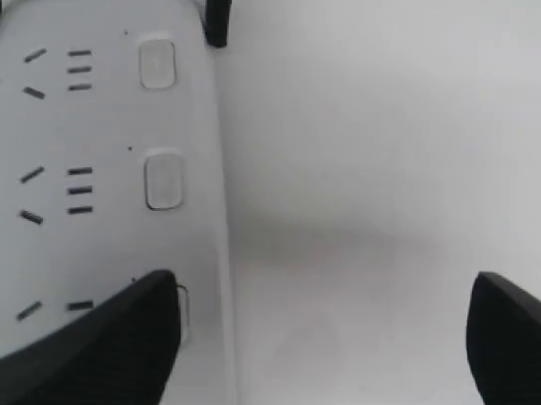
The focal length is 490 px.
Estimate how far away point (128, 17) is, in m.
0.173
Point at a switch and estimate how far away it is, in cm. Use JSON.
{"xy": [157, 73], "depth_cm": 16.8}
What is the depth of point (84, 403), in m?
0.077
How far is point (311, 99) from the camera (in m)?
0.195
